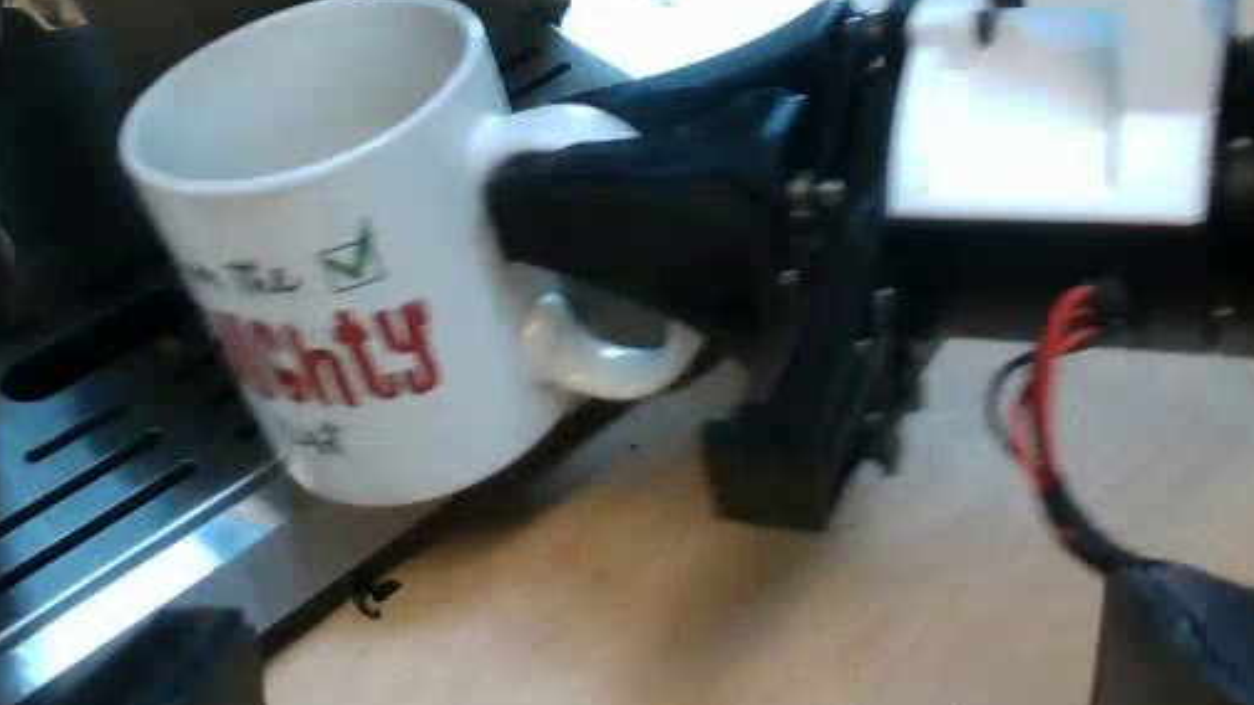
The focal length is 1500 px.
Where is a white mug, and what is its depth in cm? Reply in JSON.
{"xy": [415, 388], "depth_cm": 33.4}
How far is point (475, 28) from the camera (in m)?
0.321
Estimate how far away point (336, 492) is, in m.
0.362
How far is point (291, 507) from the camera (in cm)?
37.6
